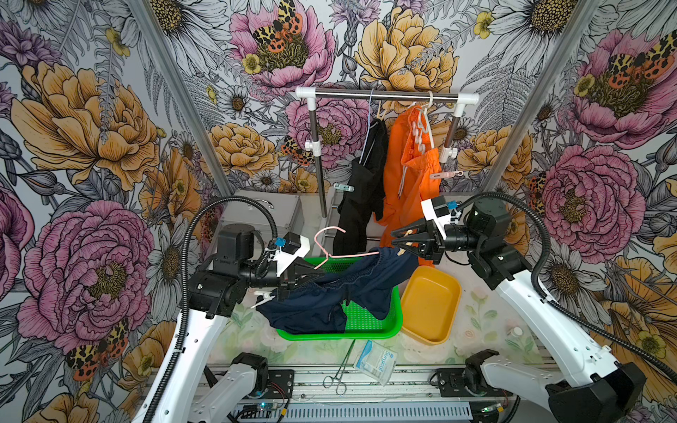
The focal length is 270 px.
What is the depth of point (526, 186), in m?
0.996
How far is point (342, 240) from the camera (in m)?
0.837
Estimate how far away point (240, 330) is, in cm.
85.0
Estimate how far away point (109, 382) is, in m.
0.639
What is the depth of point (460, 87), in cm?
91.2
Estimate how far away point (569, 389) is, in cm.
44.3
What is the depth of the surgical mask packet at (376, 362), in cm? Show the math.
Real size ≈ 10.7 cm
Edge pixels: (359, 354), (393, 371)
Size in pixels = sqrt((393 - 359)^2 + (371 - 354)^2) = 38 px
Depth = focal length * real size / size in pixels = 270 * 10.7 / 38 = 76.0 cm
